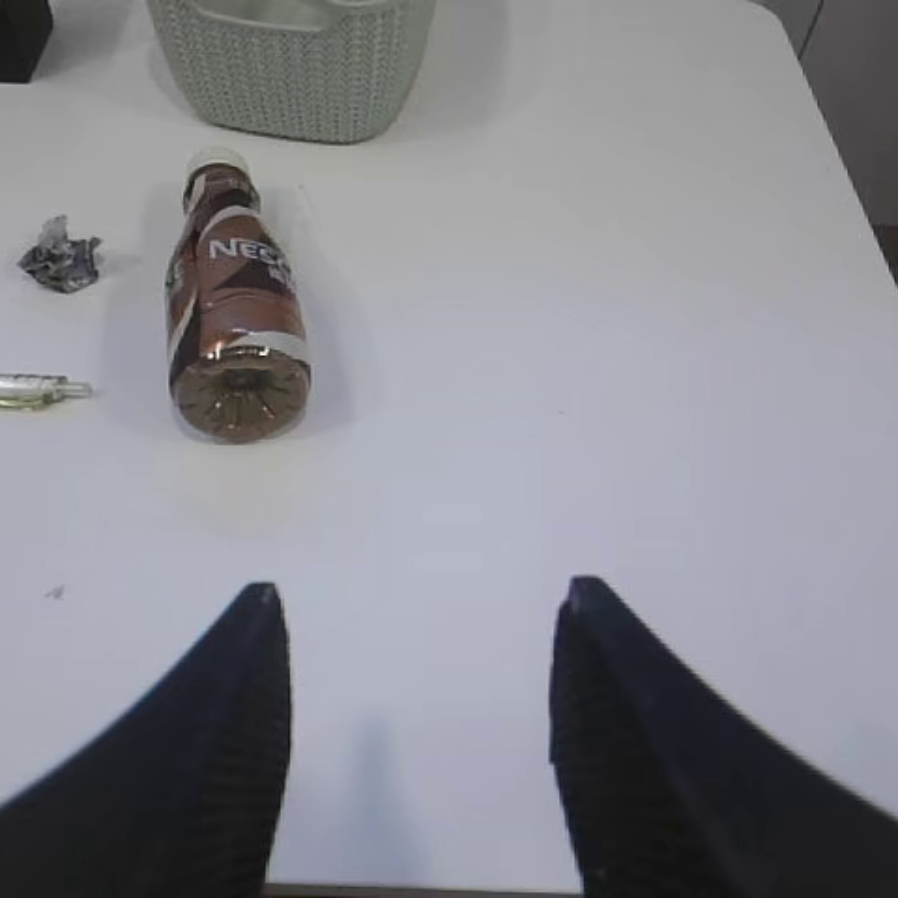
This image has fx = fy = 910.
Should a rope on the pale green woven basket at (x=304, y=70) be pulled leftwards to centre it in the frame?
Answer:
no
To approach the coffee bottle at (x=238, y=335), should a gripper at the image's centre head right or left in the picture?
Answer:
left
